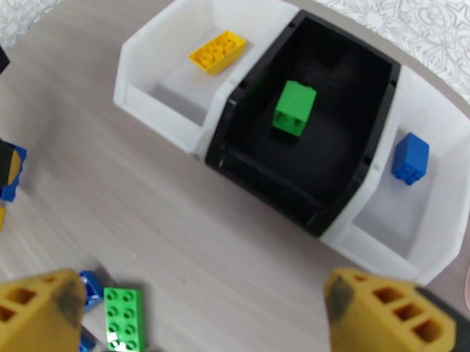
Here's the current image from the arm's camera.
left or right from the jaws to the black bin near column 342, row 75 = right
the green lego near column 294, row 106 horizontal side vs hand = right
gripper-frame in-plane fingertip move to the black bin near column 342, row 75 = right by 0.147 metres; up by 0.037 metres
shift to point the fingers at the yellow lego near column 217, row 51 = right by 0.011 metres; up by 0.048 metres
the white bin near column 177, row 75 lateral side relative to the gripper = left
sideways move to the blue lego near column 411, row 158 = right by 0.201 metres
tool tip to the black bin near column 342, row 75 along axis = 0.221 metres
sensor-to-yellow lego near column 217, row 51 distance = 0.307 metres
